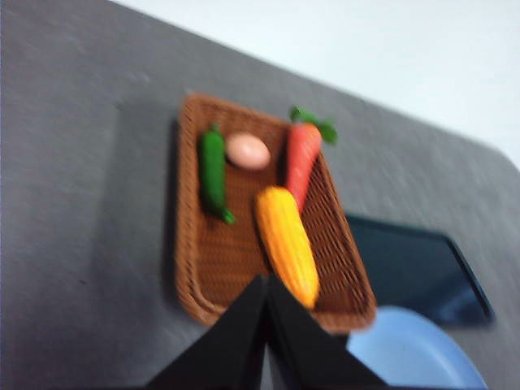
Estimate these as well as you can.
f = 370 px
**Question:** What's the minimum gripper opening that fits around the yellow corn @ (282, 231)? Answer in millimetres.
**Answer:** ~45 mm

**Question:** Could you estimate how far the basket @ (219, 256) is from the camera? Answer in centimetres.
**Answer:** ~38.6 cm

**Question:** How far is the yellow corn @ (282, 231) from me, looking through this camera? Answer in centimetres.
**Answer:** ~38.7 cm

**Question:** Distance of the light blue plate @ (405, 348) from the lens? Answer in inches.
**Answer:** ~16.7 in

